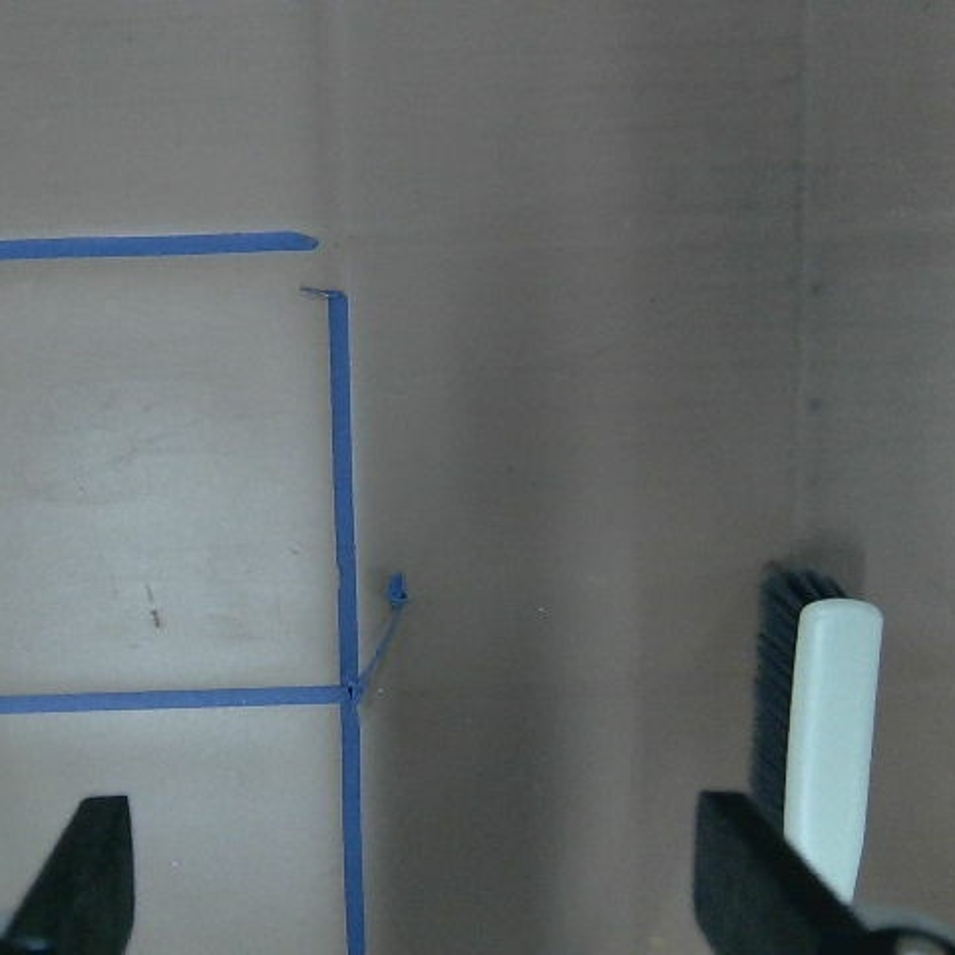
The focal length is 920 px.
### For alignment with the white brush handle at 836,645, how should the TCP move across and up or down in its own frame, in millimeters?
right 213, down 50

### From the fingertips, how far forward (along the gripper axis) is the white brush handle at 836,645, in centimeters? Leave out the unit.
26.8

